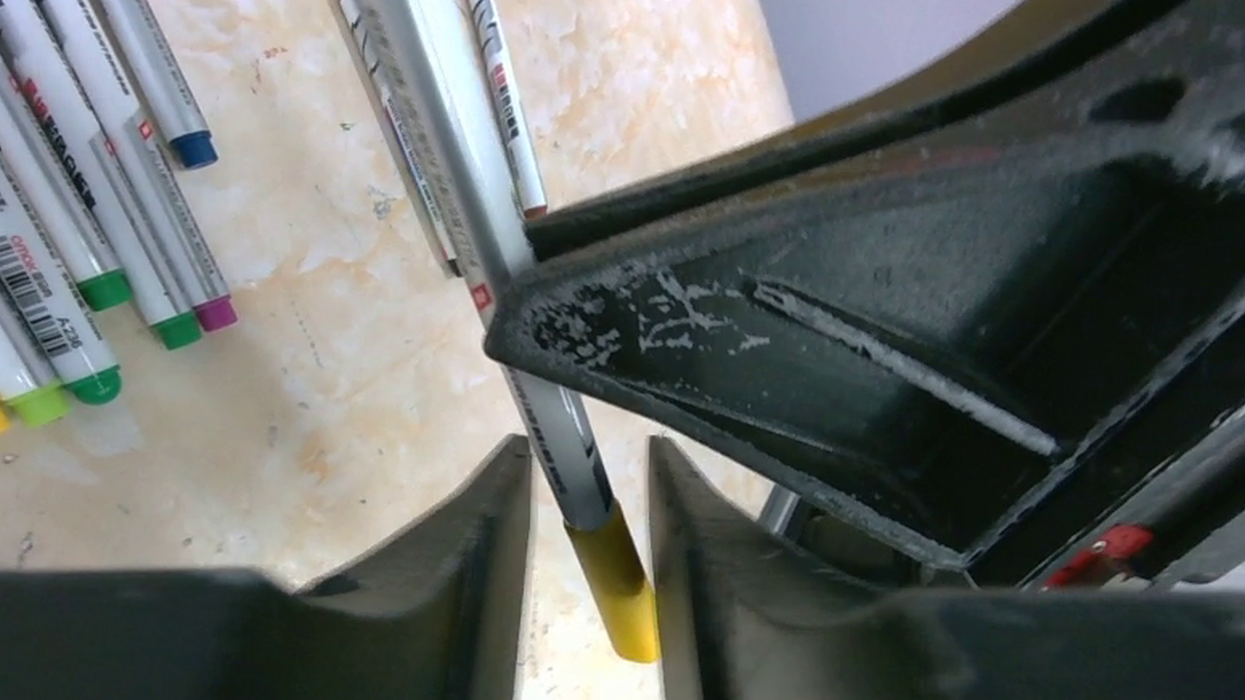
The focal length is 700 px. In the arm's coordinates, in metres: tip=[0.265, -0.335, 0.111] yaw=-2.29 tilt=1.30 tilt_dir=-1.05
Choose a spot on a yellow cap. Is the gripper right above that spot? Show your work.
Yellow cap: pixel (608, 556)
Where the gripper would land: (588, 453)
Gap right in the picture ≈ -0.012 m, after correcting for the viewing angle (in raw pixels, the point is right of the landing spot)
Gap up in the picture ≈ -0.021 m
Picture right, in the arm's axes = (cos(yaw), sin(yaw)) = (cos(-2.29), sin(-2.29)) = (-0.659, -0.752)
Picture up, in the arm's axes = (-sin(yaw), cos(yaw)) = (0.752, -0.659)
Move = gap right * picture right + gap up * picture up = -0.012 * (-0.659, -0.752) + (-0.021) * (0.752, -0.659) = (-0.008, 0.023) m
New position = tip + move = (0.265, -0.335) + (-0.008, 0.023) = (0.257, -0.312) m
Distance to move = sqrt((-0.008)^2 + 0.023^2) = 0.024 m
Lined up (within 0.02 m)? 0.024 >= 0.02, so no
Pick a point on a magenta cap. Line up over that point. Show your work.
Magenta cap: pixel (214, 313)
Where the gripper would land: (588, 453)
Gap right in the picture ≈ -0.047 m
Gap up in the picture ≈ 0.040 m
Picture right, in the arm's axes = (cos(yaw), sin(yaw)) = (cos(-2.29), sin(-2.29)) = (-0.659, -0.752)
Picture up, in the arm's axes = (-sin(yaw), cos(yaw)) = (0.752, -0.659)
Move = gap right * picture right + gap up * picture up = -0.047 * (-0.659, -0.752) + 0.040 * (0.752, -0.659) = (0.061, 0.009) m
New position = tip + move = (0.265, -0.335) + (0.061, 0.009) = (0.326, -0.326) m
Distance to move = sqrt(0.061^2 + 0.009^2) = 0.062 m
Lined up to begin with (within 0.02 m)? 0.062 >= 0.02, so no
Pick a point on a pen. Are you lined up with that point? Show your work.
Pen: pixel (48, 89)
Where the gripper would land: (588, 453)
Gap right in the picture ≈ -0.092 m
Gap up in the picture ≈ 0.080 m
Picture right, in the arm's axes = (cos(yaw), sin(yaw)) = (cos(-2.29), sin(-2.29)) = (-0.659, -0.752)
Picture up, in the arm's axes = (-sin(yaw), cos(yaw)) = (0.752, -0.659)
Move = gap right * picture right + gap up * picture up = -0.092 * (-0.659, -0.752) + 0.080 * (0.752, -0.659) = (0.121, 0.016) m
New position = tip + move = (0.265, -0.335) + (0.121, 0.016) = (0.386, -0.319) m
Distance to move = sqrt(0.121^2 + 0.016^2) = 0.122 m
Lined up (within 0.02 m)? 0.122 >= 0.02, so no
